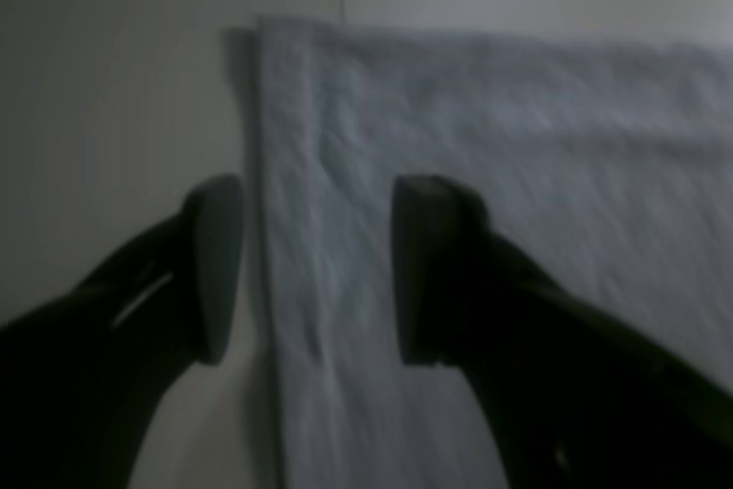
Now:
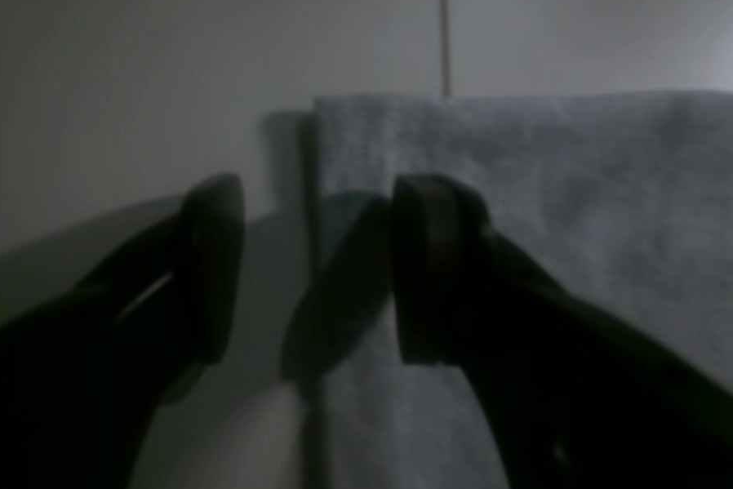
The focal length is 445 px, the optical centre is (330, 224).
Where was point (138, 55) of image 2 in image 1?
out of view
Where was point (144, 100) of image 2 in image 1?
[168, 21]
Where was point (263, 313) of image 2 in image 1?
[234, 147]
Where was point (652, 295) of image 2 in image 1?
[484, 154]
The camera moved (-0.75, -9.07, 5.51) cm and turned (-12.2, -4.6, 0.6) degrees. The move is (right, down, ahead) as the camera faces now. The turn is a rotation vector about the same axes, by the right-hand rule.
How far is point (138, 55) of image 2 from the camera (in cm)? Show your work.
In image 1: out of view, so can't triangulate
Depth by eye ≈ 11.3 cm
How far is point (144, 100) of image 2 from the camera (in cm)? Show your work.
In image 1: (168, 21)
Lens distortion: small
With the camera's turn undone = (168, 21) rotated by (12.2, 4.6, -0.6) degrees = (186, -98)
Shift in y = -98 − 100 = -198 px
Pixels from centre = -98 − 224 = -322 px
Depth = (focal length × move down − pixels from centre × move ahead) ÷ shift = (445 × (-9.07) − (-322) × 5.51) ÷ (-198) = (-4036.15 − (-1774.22)) ÷ (-198) = -2261.93 ÷ (-198) = 11.4 cm
